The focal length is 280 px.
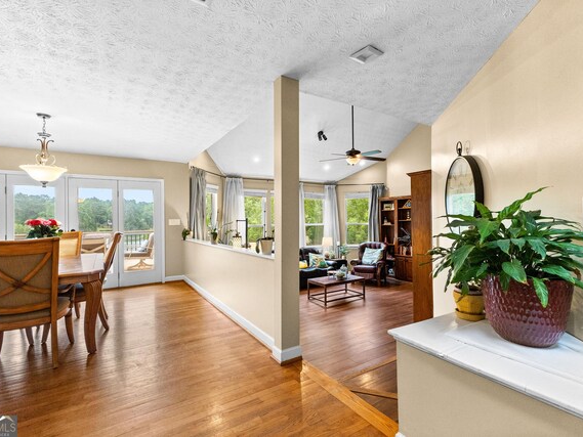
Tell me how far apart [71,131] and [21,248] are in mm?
2418

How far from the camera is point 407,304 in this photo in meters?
4.64

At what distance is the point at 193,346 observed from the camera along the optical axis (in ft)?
9.01

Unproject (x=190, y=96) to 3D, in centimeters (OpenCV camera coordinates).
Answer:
(-103, -123, 283)

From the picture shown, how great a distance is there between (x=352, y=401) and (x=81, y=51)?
314 centimetres

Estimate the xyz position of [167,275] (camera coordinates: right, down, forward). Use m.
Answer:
(-2.49, 1.15, 5.57)

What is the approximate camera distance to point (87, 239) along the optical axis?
4810 mm

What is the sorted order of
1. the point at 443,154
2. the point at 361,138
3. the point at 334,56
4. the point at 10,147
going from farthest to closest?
the point at 361,138, the point at 10,147, the point at 443,154, the point at 334,56

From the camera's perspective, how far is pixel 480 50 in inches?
83.8

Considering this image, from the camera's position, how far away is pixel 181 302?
423 centimetres

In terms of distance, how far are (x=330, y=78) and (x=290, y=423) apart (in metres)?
2.61

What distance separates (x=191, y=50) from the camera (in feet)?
6.72

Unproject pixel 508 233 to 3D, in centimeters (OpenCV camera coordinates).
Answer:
(91, 6, 123)

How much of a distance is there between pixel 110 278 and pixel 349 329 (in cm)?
434

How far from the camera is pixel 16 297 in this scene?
2.10m

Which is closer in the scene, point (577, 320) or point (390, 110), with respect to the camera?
point (577, 320)

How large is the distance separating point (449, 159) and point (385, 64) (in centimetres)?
108

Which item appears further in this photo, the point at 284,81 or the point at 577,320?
the point at 284,81

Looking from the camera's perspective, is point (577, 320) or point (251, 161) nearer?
point (577, 320)

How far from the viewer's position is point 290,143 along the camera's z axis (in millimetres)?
2504

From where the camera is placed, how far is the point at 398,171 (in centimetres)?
714

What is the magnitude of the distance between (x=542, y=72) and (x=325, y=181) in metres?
6.76

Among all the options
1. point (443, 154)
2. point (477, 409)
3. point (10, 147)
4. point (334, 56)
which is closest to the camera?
point (477, 409)
